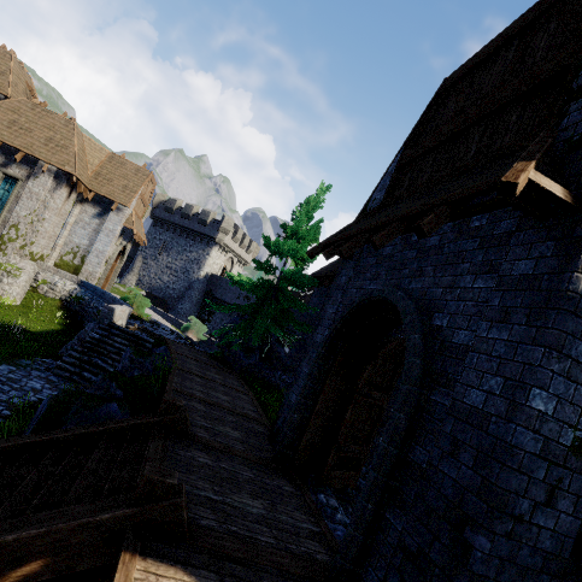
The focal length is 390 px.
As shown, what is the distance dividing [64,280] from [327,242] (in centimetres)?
1970

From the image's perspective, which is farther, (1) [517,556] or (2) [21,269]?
(2) [21,269]

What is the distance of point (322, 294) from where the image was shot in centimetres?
2019

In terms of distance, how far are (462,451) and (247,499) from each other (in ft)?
11.2

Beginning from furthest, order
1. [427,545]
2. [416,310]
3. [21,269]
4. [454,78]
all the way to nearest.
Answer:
[21,269] > [454,78] > [416,310] > [427,545]

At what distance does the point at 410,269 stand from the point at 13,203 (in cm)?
2287

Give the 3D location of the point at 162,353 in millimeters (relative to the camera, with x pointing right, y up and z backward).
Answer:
(-5044, -2451, -14913)

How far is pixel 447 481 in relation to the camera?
3900 mm

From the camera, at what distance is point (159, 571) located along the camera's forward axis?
363cm

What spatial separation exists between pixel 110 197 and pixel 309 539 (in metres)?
24.3

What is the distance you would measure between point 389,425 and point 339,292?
15.0ft

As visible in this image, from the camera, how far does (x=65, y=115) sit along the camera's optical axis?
915 inches

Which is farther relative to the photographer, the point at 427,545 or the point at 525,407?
the point at 427,545

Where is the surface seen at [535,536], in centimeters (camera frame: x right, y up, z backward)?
(216, -217, -344)

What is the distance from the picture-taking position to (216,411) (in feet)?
31.9

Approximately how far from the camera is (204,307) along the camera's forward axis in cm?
4658

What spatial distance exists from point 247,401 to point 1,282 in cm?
1666

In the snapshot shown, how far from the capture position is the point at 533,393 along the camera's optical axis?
3.47 metres

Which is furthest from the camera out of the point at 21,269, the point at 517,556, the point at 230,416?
the point at 21,269

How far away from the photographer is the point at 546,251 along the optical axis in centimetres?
400

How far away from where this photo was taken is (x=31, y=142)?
21.1 meters

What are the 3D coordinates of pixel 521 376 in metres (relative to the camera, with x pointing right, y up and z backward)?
(2.14, -0.80, -3.64)

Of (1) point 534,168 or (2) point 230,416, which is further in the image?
(2) point 230,416
